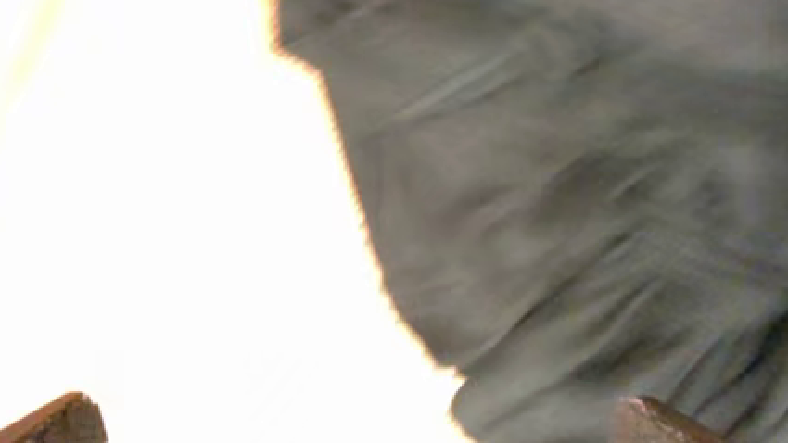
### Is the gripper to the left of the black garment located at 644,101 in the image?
Yep

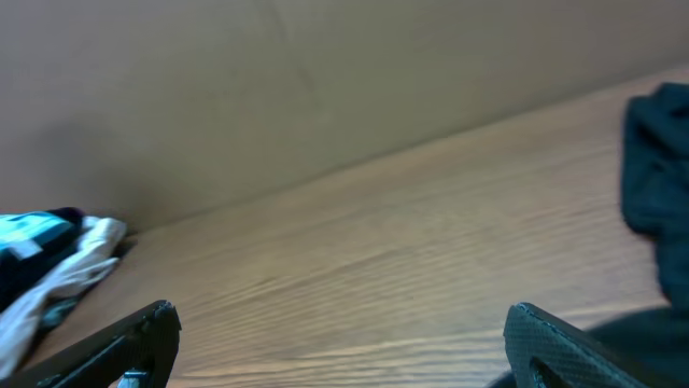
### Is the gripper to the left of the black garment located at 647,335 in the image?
Yep

